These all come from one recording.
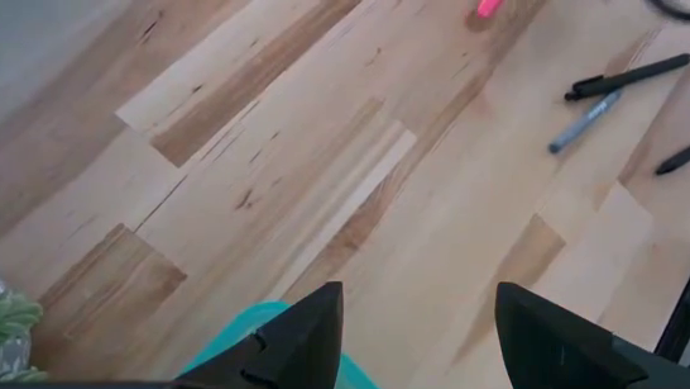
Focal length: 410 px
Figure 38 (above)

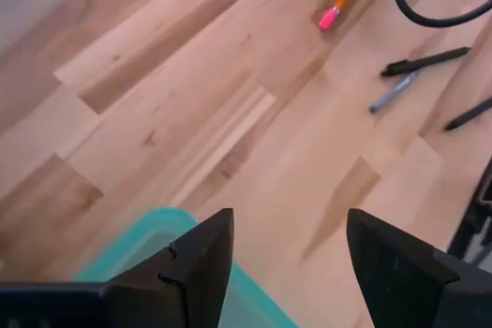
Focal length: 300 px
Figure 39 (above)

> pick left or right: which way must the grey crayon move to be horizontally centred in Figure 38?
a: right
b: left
b
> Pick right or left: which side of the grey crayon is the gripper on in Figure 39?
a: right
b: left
b
